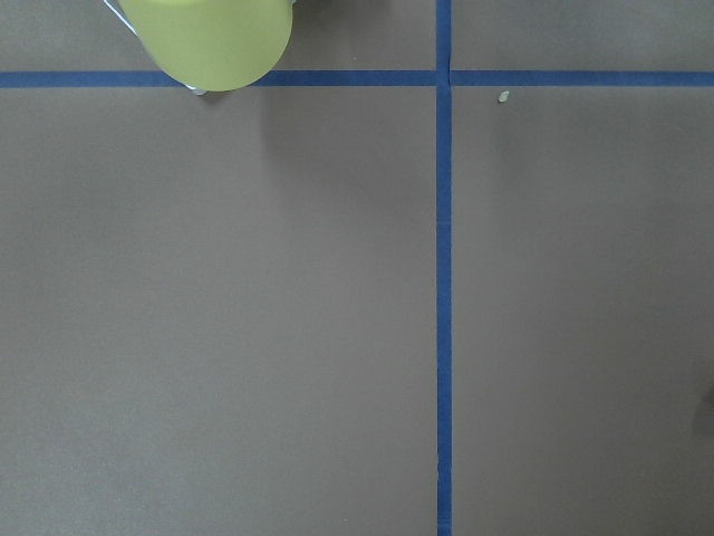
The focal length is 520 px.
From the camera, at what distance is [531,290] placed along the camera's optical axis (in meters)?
0.347

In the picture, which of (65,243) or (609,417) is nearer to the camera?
(65,243)

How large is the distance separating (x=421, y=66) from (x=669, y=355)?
0.844 ft

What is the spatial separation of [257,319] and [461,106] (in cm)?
19.2

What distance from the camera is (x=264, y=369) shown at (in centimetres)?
34.4

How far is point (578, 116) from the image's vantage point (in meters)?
0.339

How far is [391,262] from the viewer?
34.2cm

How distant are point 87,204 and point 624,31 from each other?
1.193 feet

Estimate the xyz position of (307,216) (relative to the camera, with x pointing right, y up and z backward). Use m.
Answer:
(-0.033, 0.036, -0.337)

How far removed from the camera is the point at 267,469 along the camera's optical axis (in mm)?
349

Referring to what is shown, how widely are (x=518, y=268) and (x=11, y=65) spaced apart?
347 millimetres

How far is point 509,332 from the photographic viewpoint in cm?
34.9

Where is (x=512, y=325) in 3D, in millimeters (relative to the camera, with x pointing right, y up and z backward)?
(104, -37, -348)

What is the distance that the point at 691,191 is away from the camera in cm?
34.7

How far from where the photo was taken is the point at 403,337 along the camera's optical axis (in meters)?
0.346

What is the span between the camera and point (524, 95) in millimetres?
337

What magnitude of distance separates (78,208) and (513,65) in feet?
0.963

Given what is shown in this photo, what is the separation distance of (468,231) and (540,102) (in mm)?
96

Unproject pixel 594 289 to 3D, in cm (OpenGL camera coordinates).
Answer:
(15.9, -1.3, -34.9)

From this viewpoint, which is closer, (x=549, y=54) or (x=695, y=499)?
(x=549, y=54)
